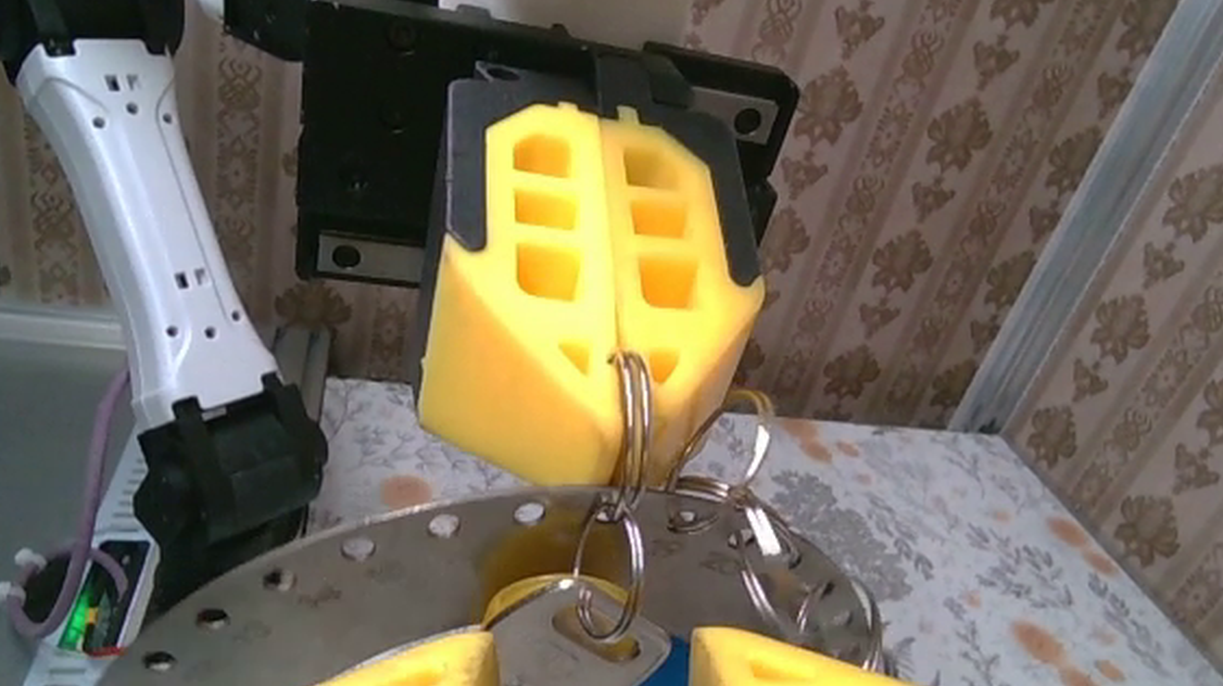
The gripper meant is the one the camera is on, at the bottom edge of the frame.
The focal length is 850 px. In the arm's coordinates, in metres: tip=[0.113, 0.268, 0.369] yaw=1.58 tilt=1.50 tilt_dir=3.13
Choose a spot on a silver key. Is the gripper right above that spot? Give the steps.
Silver key: at (583, 637)
Spot straight below the gripper: below the picture
Gap right in the picture ≈ 0.001 m
Gap up in the picture ≈ 0.017 m
Picture right, in the arm's axes = (cos(yaw), sin(yaw)) = (cos(1.58), sin(1.58)) = (-0.009, 1.000)
Picture up, in the arm's axes = (-sin(yaw), cos(yaw)) = (-1.000, -0.009)
Move = gap right × picture right + gap up × picture up = 0.001 × (-0.009, 1.000) + 0.017 × (-1.000, -0.009) = (-0.017, 0.001) m
New position = tip + move = (0.113, 0.268) + (-0.017, 0.001) = (0.096, 0.269) m
Distance to move = √((-0.017)² + 0.001²) = 0.017 m
Lined up (within 0.02 m)? 0.017 < 0.02, so yes
